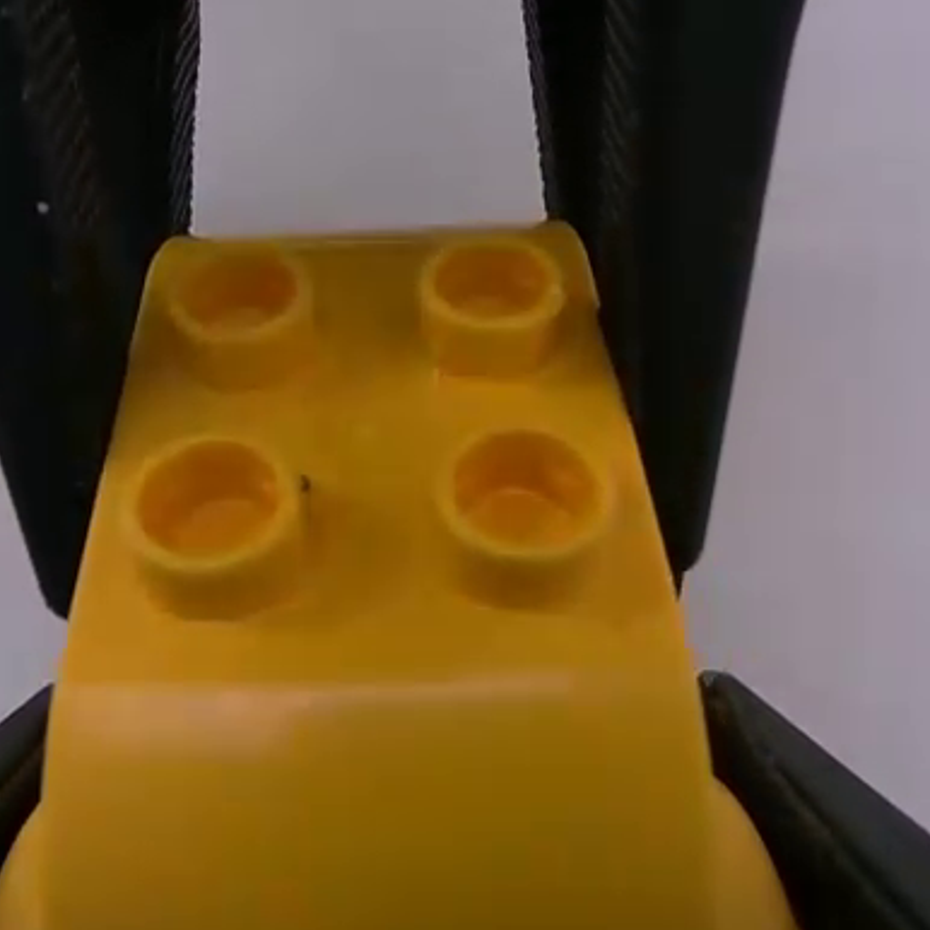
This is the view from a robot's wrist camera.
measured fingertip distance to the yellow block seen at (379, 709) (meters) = 0.045
